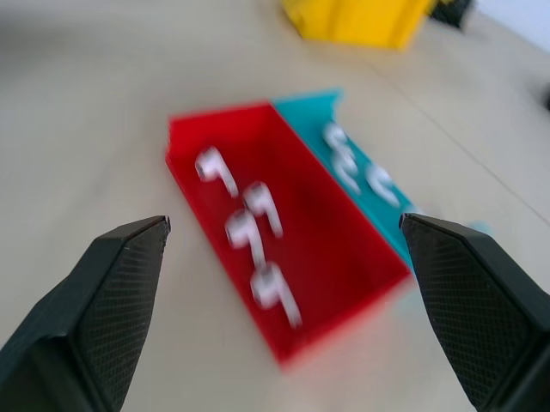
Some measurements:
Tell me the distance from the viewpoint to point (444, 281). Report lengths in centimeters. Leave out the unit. 7.9
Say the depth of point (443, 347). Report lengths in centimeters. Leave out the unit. 8.0
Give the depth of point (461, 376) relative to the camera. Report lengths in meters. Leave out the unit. 0.073
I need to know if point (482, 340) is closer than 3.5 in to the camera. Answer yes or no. yes
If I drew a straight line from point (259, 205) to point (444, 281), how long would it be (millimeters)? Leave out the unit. 153
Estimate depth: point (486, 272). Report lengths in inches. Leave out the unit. 2.6
